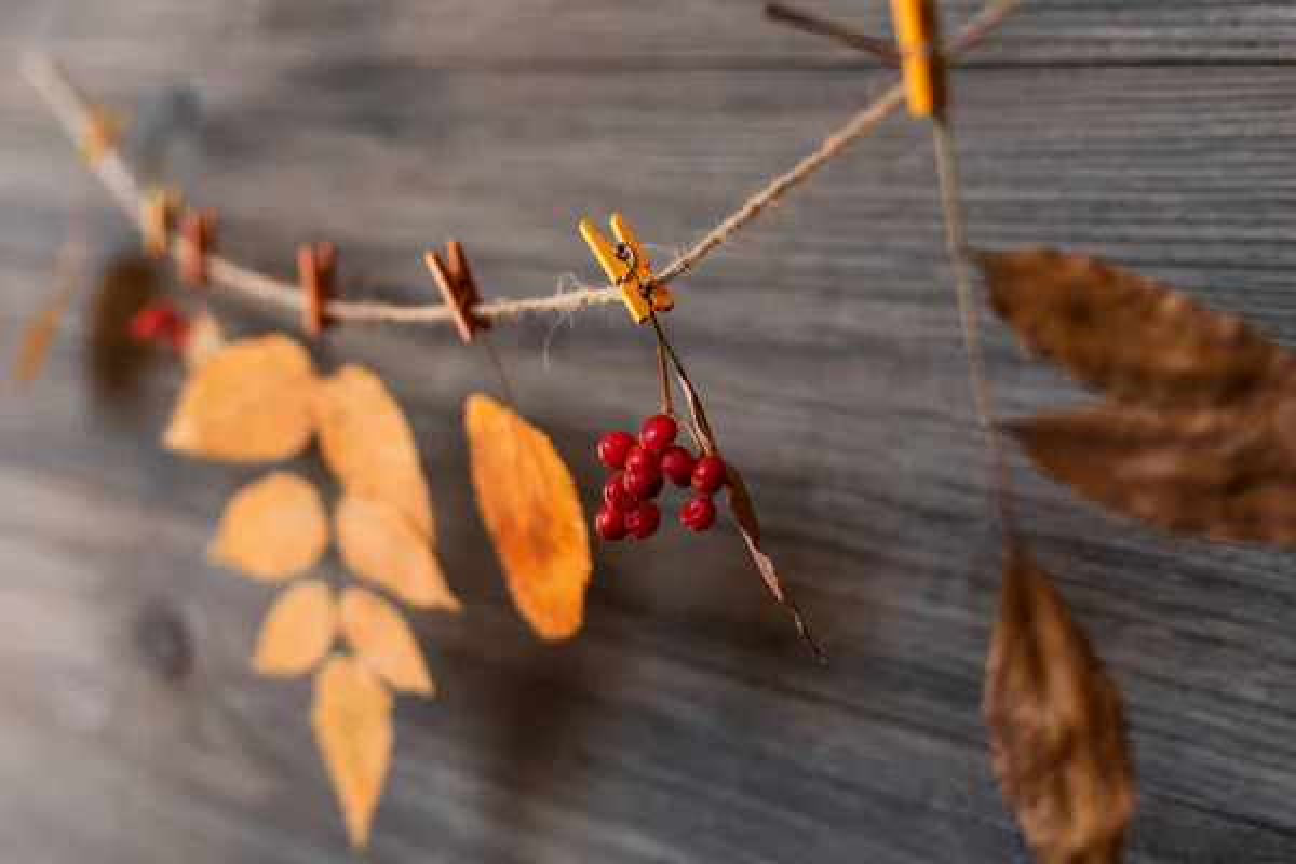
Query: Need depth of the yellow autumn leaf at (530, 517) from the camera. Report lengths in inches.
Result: ~19.6 inches
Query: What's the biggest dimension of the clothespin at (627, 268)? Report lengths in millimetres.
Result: ~28 millimetres
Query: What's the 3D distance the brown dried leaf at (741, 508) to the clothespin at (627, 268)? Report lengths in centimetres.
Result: ~6.5 centimetres
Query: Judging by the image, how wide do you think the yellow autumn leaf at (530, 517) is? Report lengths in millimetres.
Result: ~27 millimetres
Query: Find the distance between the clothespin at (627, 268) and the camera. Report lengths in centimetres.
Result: ~43.1 centimetres
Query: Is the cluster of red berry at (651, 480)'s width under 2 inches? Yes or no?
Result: Yes
